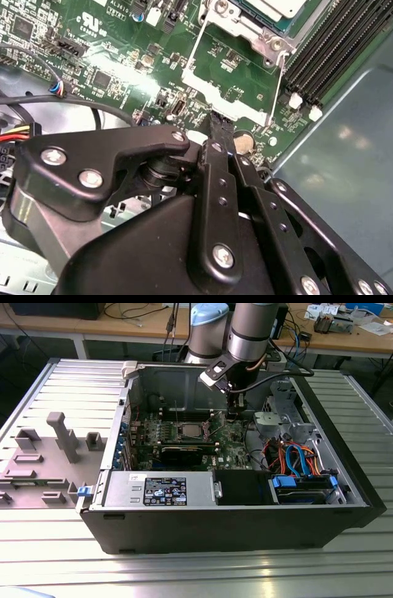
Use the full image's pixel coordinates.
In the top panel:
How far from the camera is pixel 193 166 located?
0.382 ft

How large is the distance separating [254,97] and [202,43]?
0.191 feet

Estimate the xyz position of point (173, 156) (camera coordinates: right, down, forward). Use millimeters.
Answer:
(-10, 4, 111)

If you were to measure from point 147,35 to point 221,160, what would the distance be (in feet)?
0.370

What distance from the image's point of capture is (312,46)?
18.4 centimetres

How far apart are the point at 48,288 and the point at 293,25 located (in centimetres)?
25.7

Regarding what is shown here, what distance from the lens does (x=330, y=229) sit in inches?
4.15

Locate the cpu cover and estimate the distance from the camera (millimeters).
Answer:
(226, 100), 204 millimeters

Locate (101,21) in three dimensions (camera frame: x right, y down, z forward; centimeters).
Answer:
(-6.4, -8.4, 17.1)

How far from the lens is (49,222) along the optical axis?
64mm

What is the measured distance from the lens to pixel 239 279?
6.1 centimetres

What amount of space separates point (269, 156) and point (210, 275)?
189 millimetres

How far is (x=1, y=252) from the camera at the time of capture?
167 mm

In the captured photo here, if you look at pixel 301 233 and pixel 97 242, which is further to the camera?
pixel 301 233

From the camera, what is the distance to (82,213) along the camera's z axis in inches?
2.63

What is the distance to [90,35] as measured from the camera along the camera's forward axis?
17.6 centimetres

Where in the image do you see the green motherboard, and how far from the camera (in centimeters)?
[118, 55], 18.3 centimeters

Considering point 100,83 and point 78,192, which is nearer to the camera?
point 78,192

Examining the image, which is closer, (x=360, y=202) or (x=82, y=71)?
(x=360, y=202)
